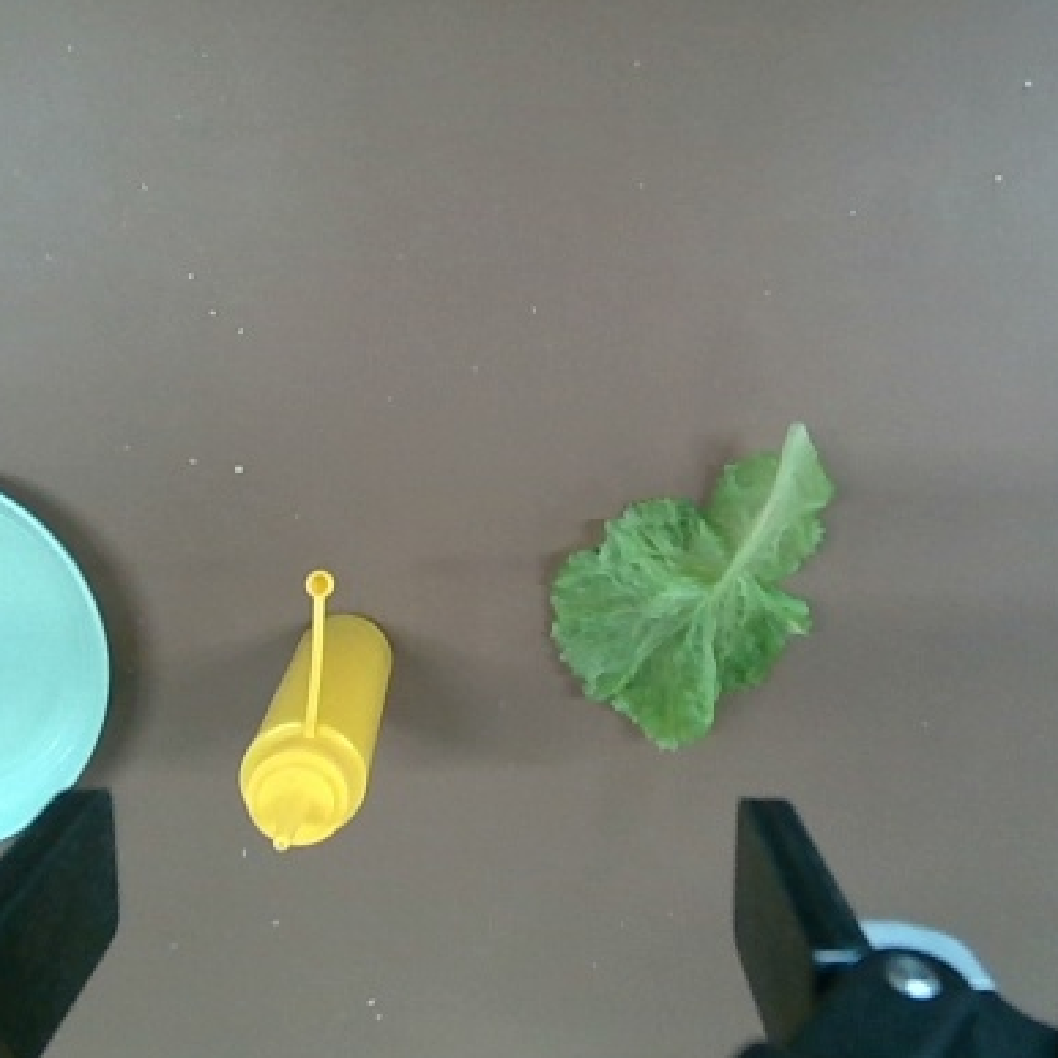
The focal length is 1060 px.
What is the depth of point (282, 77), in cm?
49.6
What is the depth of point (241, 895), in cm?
55.2
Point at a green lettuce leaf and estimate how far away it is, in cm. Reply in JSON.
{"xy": [676, 616], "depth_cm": 52.0}
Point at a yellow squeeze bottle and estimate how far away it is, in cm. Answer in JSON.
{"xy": [307, 761], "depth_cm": 38.6}
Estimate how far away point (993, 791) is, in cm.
55.4
